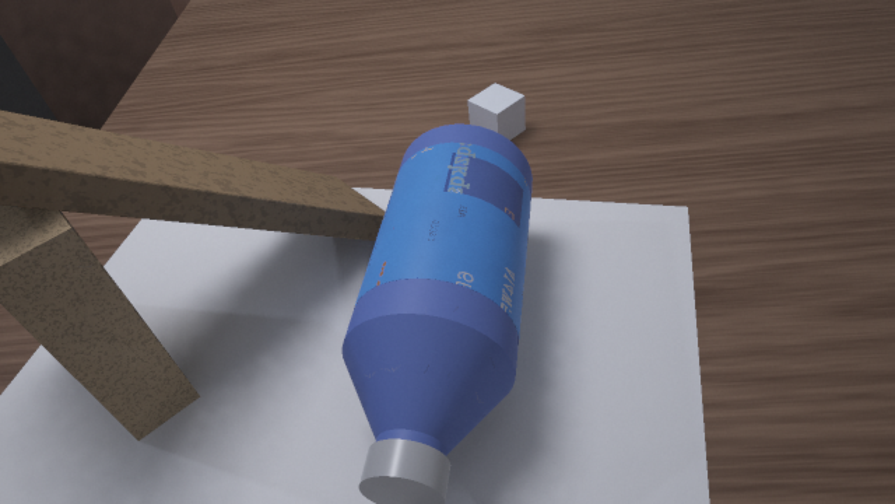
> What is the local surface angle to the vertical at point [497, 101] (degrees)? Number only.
90
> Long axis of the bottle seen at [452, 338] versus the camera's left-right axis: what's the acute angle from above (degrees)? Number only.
81
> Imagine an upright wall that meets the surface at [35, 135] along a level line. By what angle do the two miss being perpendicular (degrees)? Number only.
42
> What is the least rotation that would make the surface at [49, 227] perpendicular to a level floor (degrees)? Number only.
90
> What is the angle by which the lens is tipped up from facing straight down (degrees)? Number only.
45
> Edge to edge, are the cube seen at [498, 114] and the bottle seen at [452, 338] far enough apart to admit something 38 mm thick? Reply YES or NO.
YES.
